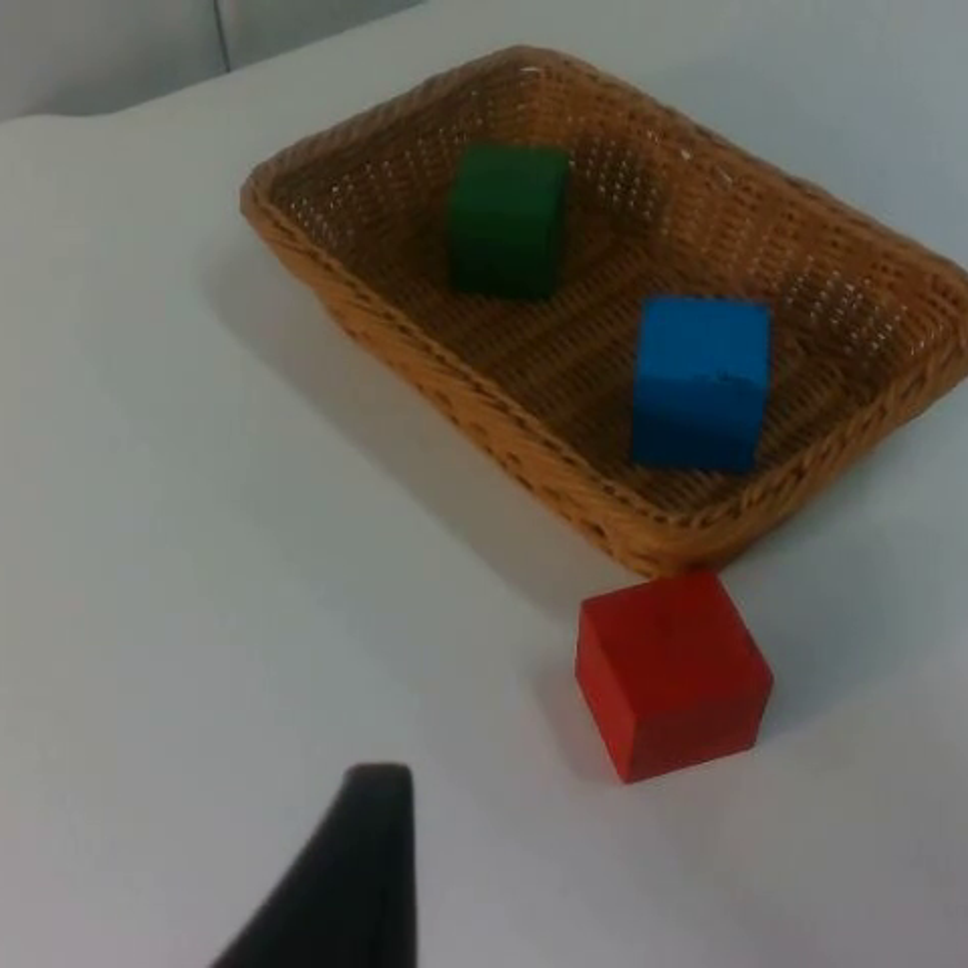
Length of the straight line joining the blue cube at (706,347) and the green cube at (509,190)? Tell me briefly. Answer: Close to 12.8 cm.
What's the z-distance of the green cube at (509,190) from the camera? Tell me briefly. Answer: 54.9 cm from the camera.
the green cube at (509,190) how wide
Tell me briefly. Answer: Around 5.1 cm, I'd say.
